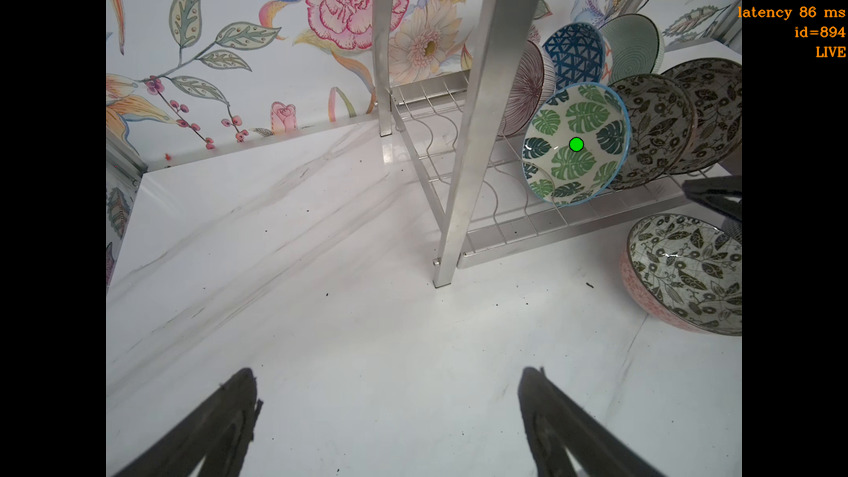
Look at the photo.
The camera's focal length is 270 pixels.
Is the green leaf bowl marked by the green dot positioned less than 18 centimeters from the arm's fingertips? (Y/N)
N
